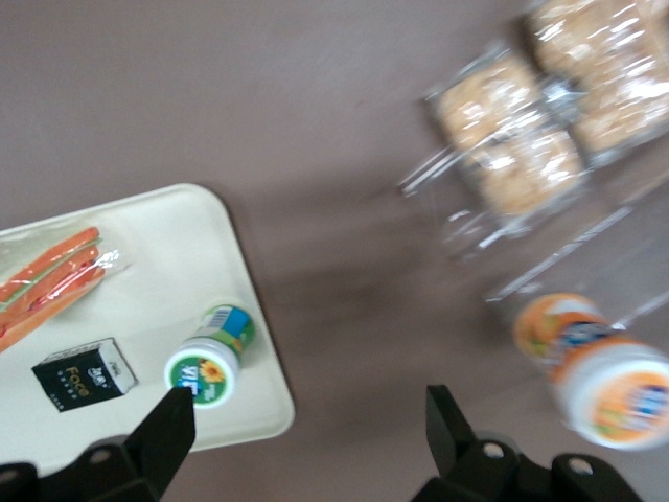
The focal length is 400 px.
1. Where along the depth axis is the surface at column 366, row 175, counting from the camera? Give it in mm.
340 millimetres.
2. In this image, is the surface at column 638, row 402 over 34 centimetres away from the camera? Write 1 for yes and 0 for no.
0
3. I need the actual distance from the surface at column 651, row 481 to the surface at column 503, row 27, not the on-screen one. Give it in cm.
48.3 centimetres.
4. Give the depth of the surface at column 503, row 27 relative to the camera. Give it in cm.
30.1 centimetres.
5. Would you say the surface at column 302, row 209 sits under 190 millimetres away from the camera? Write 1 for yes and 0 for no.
0
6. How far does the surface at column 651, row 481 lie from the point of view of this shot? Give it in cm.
42.8 centimetres.
